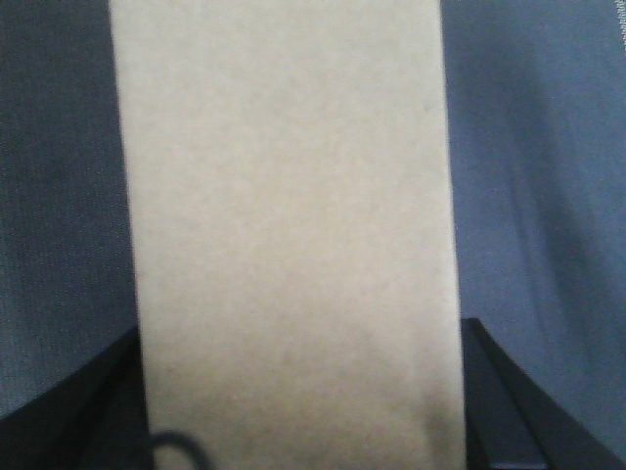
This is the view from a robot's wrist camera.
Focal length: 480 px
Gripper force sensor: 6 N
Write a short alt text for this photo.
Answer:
A close-up of a beige, roughly rectangular object in front of dark blue fabric.
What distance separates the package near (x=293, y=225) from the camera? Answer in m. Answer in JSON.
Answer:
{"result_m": 0.076}
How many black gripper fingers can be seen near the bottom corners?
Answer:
Two
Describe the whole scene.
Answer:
A pale beige object with a slightly mottled surface fills the middle of the view. Behind it is a dark blue, fabric-like surface with a fold or shadow on the right. Black gripper parts show at the lower left and lower right, and a small dark curved shape is at the bottom edge.
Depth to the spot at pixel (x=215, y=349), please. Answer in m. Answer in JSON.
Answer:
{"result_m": 0.076}
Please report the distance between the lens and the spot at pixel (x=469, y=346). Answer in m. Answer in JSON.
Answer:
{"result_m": 0.089}
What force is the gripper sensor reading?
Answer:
6 N
